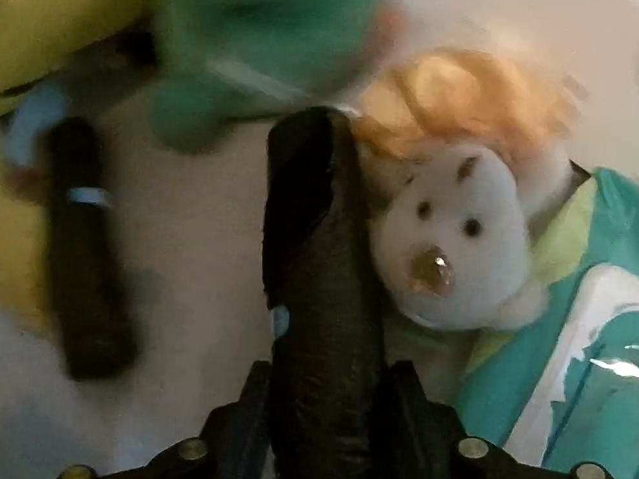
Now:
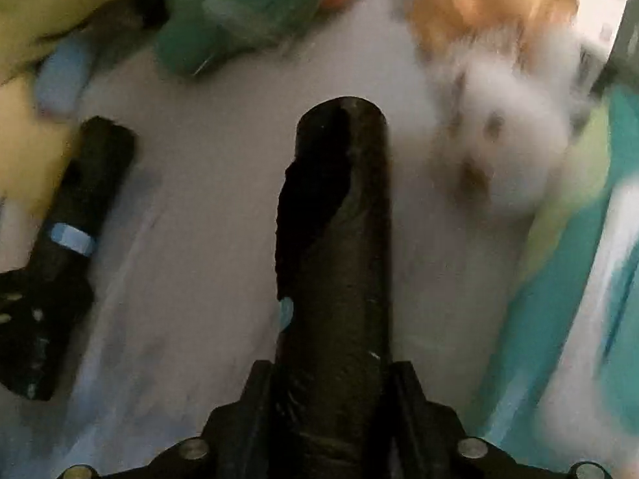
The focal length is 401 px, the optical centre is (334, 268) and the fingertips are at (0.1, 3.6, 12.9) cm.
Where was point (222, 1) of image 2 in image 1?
[230, 61]
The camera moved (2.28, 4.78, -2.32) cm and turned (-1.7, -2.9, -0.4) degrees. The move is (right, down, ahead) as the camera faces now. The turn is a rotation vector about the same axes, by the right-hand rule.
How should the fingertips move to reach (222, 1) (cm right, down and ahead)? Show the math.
Same point in image 1: (230, 61)
Lens distortion: too large to triangulate
Estimated depth ~ 16.1 cm
Right of the camera ~ -5.6 cm
Down from the camera ~ -13.3 cm
From the fingertips = (right, down, depth) - fingertips = (-5.6, -13.3, 16.1) - (0.1, 3.6, 12.9) = (-5.7, -16.9, 3.2) cm
If I closed now, would that point be between the fingertips? no
